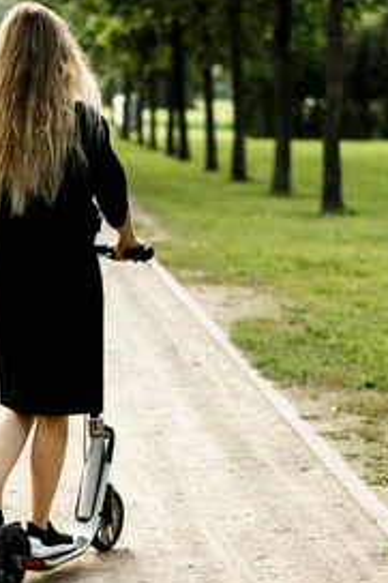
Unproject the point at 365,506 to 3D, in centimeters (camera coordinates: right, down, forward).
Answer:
(73, 92, 760)

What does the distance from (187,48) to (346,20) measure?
8.09 m

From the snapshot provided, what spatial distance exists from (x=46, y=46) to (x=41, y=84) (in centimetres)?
14

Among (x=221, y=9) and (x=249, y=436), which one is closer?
(x=249, y=436)

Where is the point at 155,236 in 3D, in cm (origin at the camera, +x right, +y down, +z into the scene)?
(-48, -68, 2238)

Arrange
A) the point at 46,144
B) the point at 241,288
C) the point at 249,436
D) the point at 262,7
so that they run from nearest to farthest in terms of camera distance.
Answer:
the point at 46,144, the point at 249,436, the point at 241,288, the point at 262,7

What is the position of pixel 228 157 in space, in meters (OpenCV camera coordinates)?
(1.01, -3.95, 52.77)

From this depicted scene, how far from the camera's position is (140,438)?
30.0 feet

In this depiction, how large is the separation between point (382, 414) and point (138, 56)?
39.3 metres

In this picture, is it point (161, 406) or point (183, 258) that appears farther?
point (183, 258)

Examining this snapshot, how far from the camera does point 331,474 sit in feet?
27.4

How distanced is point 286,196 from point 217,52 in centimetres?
1274

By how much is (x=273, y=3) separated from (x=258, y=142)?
108 ft

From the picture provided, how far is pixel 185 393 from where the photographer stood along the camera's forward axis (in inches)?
417

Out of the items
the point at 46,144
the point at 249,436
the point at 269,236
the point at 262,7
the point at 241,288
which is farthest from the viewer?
the point at 262,7

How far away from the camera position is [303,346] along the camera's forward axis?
12.5 metres

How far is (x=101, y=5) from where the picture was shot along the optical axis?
36372mm

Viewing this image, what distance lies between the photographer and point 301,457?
876 cm

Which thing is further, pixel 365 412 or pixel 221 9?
pixel 221 9

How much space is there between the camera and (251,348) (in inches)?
489

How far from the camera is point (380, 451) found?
8.96 meters

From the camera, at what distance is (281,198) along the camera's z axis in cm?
3092

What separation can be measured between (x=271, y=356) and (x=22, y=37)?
19.8 feet
